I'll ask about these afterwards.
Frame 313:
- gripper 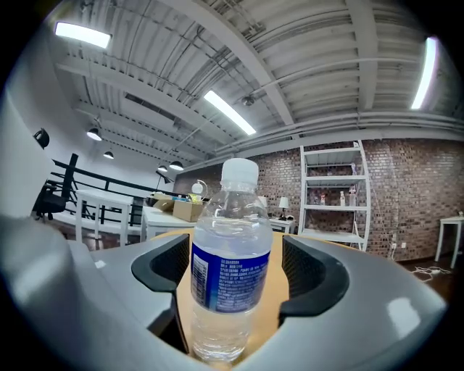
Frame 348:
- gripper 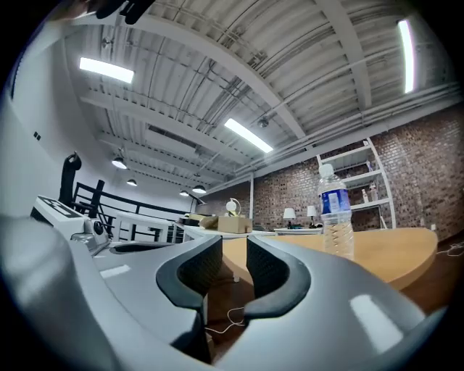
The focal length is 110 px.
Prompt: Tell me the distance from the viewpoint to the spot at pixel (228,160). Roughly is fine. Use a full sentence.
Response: The z-distance from the camera to the spot at pixel (228,160) is 13 feet.

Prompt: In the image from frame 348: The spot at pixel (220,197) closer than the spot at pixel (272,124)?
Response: no

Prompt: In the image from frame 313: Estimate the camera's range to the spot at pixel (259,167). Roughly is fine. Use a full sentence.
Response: The range from the camera to the spot at pixel (259,167) is 9 feet.

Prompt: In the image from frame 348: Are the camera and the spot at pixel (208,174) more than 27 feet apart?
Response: no

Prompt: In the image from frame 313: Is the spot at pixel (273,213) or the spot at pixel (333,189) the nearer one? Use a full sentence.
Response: Of the two, the spot at pixel (273,213) and the spot at pixel (333,189), the one nearest the camera is the spot at pixel (333,189).

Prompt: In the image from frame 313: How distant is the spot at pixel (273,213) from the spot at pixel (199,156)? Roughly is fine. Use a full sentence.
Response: The segment joining the spot at pixel (199,156) and the spot at pixel (273,213) has a length of 12 feet.

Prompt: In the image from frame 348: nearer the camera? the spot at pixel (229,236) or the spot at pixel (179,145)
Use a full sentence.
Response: Of the spot at pixel (229,236) and the spot at pixel (179,145), the camera is closer to the spot at pixel (229,236).

